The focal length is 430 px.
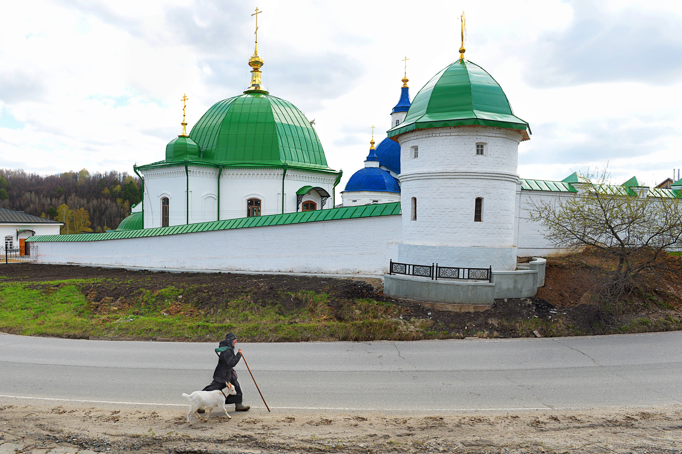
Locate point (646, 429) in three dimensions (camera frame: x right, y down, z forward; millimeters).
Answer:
(4135, 2734, 5785)

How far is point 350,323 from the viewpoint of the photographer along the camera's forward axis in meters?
10.7

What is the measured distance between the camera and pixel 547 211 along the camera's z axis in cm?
1678

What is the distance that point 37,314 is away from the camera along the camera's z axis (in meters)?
12.5

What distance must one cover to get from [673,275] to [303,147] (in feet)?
58.6

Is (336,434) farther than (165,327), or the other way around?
(165,327)

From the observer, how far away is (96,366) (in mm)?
8258

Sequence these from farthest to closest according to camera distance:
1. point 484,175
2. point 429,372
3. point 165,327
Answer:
point 484,175, point 165,327, point 429,372

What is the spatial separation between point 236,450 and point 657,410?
618cm

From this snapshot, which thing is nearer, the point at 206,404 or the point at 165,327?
the point at 206,404

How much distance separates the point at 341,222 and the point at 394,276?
3.61 m

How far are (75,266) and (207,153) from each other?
9373 millimetres

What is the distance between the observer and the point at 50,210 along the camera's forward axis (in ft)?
228

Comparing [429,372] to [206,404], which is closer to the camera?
[206,404]

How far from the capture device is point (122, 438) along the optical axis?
17.6 feet

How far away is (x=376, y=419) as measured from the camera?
596 centimetres

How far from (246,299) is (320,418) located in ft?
23.4

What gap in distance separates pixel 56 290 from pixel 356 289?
1038 cm

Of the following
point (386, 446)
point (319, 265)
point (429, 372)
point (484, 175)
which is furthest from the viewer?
point (319, 265)

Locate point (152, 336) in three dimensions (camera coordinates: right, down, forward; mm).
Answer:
(-4583, 2661, 10398)

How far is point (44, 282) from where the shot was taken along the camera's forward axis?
15906 mm

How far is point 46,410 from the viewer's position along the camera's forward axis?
620 cm

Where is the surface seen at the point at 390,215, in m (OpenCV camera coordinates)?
(1.70, -0.38, 14.77)
